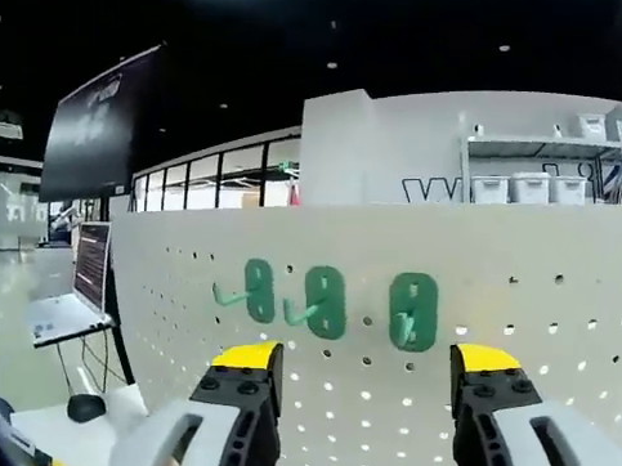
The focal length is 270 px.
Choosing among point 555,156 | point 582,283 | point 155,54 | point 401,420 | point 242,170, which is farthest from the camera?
point 242,170

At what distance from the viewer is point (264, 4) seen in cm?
162.4

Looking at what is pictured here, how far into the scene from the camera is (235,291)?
197 mm

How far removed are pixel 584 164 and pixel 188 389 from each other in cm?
315.5

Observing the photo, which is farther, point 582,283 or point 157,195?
point 157,195

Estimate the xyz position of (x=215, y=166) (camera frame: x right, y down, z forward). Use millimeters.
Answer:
(-1653, -1088, 4357)

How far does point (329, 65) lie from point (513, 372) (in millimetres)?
2872

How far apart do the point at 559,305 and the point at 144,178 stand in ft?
22.439

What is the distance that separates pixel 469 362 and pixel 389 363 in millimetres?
65

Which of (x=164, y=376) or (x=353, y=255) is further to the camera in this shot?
(x=164, y=376)

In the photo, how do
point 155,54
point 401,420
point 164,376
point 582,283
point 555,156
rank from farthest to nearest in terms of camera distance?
point 155,54
point 555,156
point 164,376
point 401,420
point 582,283

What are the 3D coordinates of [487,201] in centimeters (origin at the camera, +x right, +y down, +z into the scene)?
(125.7, -22.0, 165.4)

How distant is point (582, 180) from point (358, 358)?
2.209 meters

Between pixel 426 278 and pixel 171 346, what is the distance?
0.913 feet

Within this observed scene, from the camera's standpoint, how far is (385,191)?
8.446 ft

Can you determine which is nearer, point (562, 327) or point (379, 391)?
point (562, 327)

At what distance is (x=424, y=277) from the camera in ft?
0.421

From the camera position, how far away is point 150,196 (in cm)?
527.9

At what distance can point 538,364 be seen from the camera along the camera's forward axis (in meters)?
0.094

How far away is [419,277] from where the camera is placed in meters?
0.130

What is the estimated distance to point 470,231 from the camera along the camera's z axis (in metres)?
0.116

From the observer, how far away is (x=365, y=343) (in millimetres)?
146

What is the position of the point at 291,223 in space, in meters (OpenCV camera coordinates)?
(-0.012, -0.006, 0.169)
